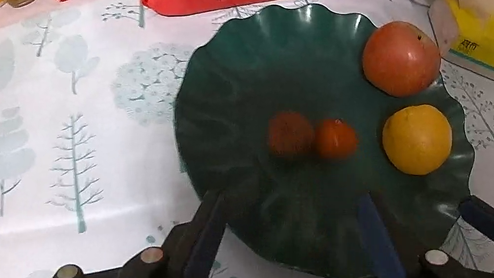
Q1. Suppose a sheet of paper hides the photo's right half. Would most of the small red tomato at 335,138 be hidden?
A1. yes

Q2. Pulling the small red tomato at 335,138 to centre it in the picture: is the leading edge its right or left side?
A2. left

